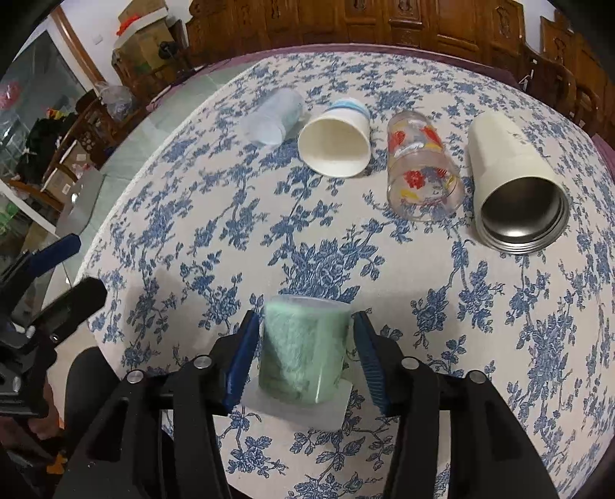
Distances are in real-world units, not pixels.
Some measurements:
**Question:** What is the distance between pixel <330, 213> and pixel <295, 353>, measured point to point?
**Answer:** 5.7 in.

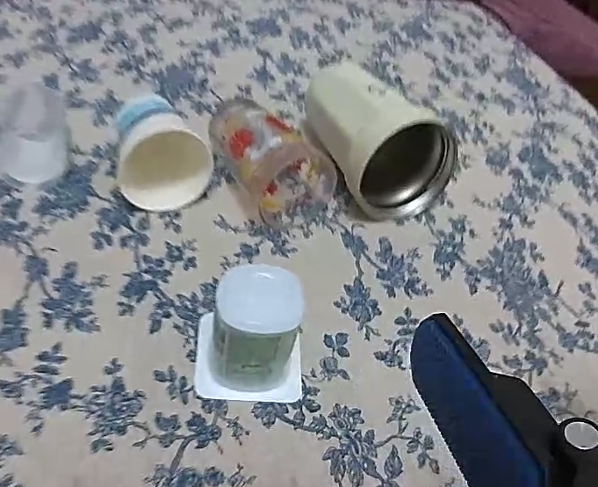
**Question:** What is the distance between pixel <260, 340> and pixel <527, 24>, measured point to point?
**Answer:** 44.6 in.

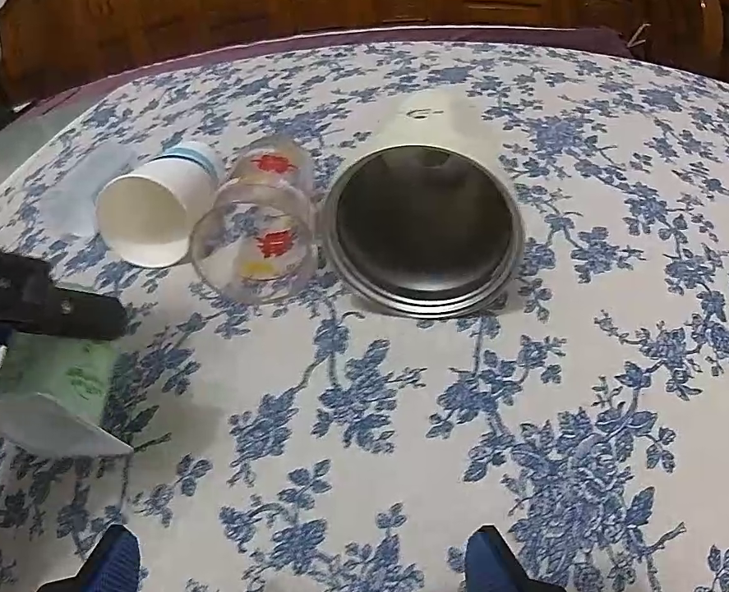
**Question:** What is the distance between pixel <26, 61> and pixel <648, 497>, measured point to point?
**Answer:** 85.9 in.

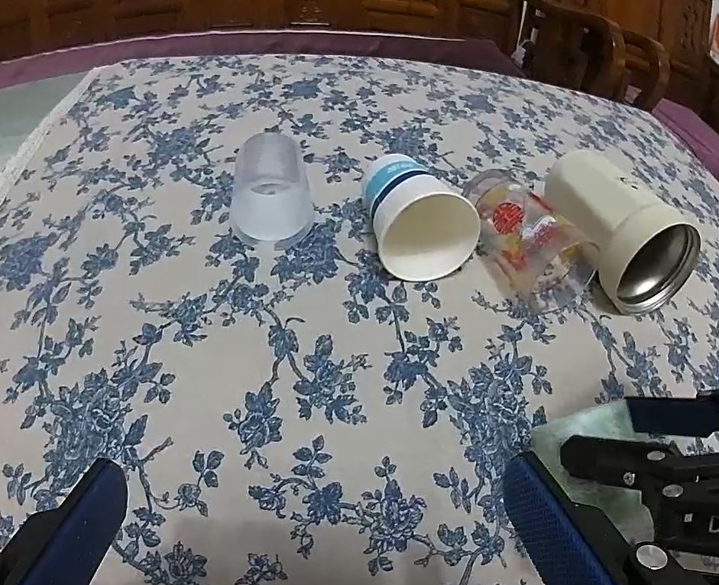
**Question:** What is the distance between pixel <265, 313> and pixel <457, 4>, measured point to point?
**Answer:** 49.7 in.

